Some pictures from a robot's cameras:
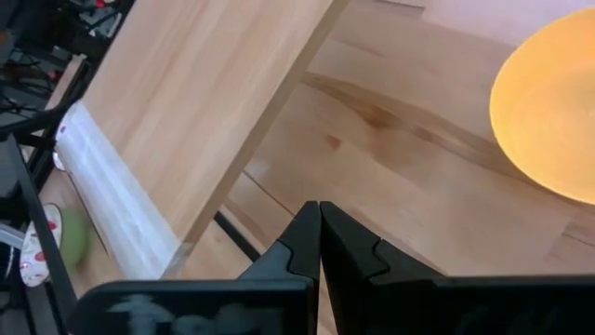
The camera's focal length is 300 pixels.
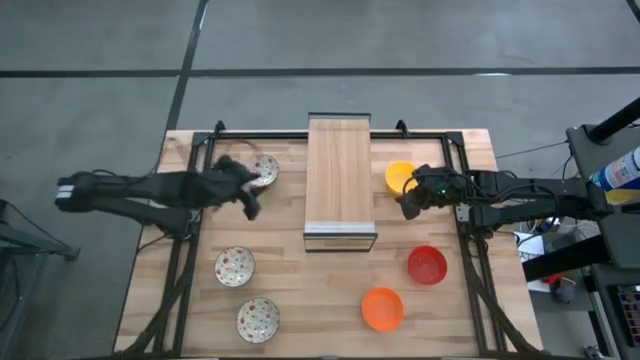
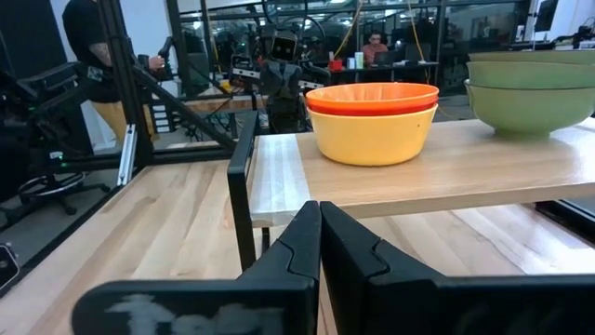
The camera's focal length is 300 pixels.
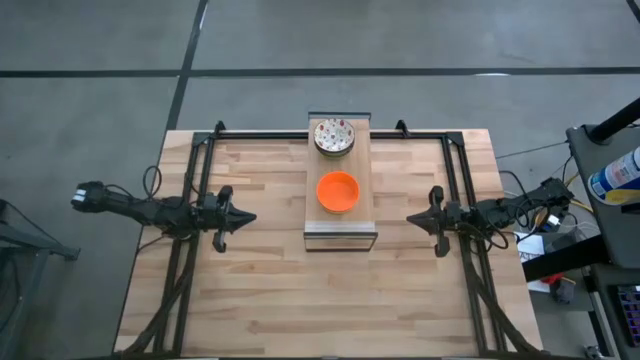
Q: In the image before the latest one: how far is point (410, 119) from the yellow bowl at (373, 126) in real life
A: I get 3.0 centimeters.
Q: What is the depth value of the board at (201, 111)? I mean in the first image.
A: About 17.9 centimeters from the camera.
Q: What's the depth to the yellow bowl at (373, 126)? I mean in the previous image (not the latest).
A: The camera is 24.1 centimeters from the yellow bowl at (373, 126).
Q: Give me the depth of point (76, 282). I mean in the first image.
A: Depth: 47.1 centimeters.
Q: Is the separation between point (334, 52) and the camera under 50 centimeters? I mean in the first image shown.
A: yep
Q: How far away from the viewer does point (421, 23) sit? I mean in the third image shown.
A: It's 387.1 centimeters away.
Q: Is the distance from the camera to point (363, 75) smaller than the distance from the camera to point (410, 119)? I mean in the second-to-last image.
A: nope
